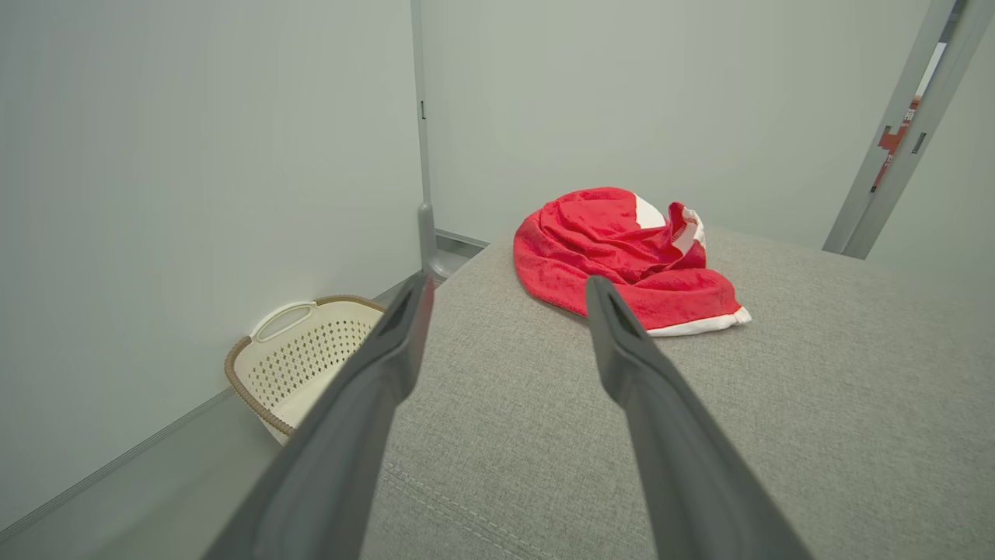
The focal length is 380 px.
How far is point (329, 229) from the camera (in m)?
0.672
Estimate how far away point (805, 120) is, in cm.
66.0
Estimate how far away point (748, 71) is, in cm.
66.8
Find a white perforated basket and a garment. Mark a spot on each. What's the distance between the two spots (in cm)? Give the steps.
White perforated basket: at (284, 362), depth ≈ 65.8 cm
Garment: at (599, 232), depth ≈ 41.4 cm
Gap across the image ≈ 52.6 cm
Depth gap = 65.8 - 41.4 = 24.4 cm
Straight-line distance = sqrt(gap across the image^2 + depth gap^2) = sqrt(52.6^2 + 24.4^2) = 58.0 cm
